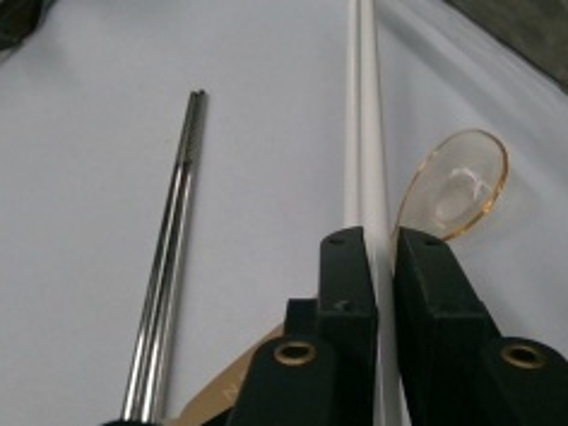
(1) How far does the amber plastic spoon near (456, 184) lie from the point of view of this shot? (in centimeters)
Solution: 17.4 cm
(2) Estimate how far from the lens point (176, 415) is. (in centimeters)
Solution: 15.2 cm
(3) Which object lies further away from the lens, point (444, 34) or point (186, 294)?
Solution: point (444, 34)
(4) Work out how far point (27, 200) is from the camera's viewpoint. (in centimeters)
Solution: 22.0 cm
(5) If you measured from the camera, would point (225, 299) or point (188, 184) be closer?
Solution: point (225, 299)
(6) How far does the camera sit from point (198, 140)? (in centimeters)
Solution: 21.5 cm
